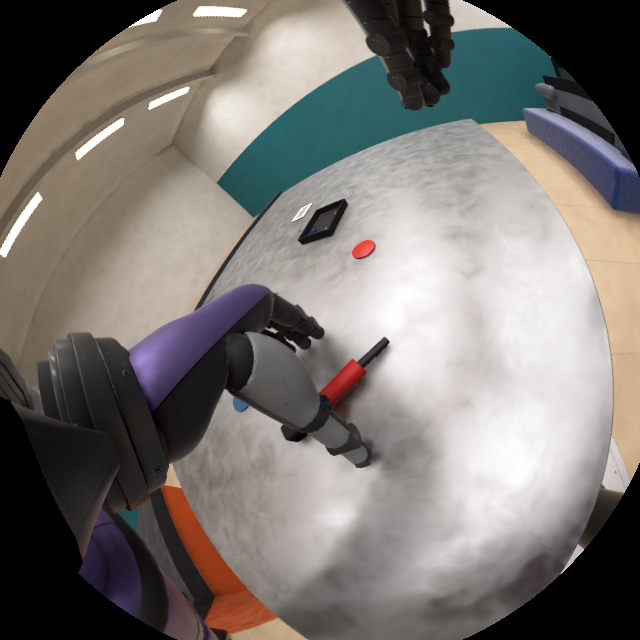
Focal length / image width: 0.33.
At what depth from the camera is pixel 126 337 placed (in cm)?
373.9

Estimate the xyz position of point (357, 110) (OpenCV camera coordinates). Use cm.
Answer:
(71.4, -399.1, 255.9)

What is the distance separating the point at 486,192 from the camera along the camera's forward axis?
0.925ft

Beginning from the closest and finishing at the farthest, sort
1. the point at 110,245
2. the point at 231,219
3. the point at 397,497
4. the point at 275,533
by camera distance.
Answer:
the point at 397,497 → the point at 275,533 → the point at 110,245 → the point at 231,219

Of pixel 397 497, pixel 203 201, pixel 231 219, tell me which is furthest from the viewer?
pixel 231 219

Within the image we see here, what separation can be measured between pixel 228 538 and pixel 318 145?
5440 millimetres

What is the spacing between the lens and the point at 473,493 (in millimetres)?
117

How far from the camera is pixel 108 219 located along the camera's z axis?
303.1cm

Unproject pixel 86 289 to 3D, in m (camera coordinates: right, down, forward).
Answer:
(-5.714, -0.746, 2.824)

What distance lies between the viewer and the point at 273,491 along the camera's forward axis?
0.25 m

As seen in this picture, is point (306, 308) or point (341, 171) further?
point (341, 171)

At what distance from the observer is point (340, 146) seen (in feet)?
11.32

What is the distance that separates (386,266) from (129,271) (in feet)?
20.12

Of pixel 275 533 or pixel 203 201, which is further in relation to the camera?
pixel 203 201

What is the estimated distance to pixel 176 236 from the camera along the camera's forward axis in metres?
4.64

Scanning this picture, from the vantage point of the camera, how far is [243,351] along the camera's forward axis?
12.0cm

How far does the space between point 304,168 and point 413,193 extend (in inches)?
203.12

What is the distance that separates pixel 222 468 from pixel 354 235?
60.2 cm

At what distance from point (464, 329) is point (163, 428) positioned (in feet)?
0.95

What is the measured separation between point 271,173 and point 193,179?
267.1 centimetres

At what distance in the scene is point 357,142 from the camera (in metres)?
3.24

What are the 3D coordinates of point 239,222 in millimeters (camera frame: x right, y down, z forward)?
(-2658, -3219, 6119)

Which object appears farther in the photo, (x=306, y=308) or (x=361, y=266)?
(x=306, y=308)
